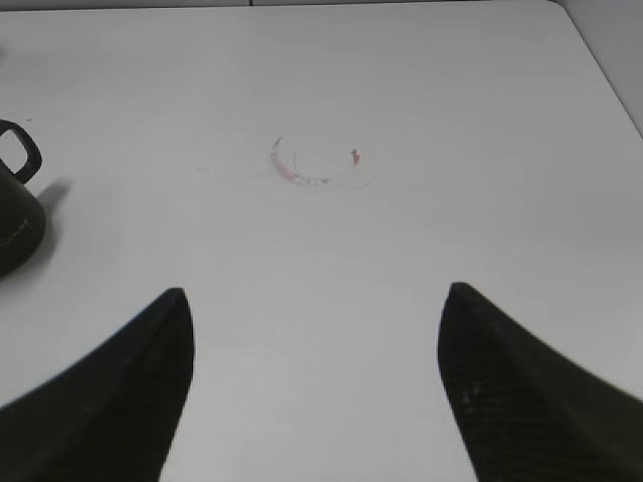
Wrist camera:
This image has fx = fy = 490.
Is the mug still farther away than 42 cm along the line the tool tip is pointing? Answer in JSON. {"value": false}
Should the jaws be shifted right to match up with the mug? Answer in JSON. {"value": false}
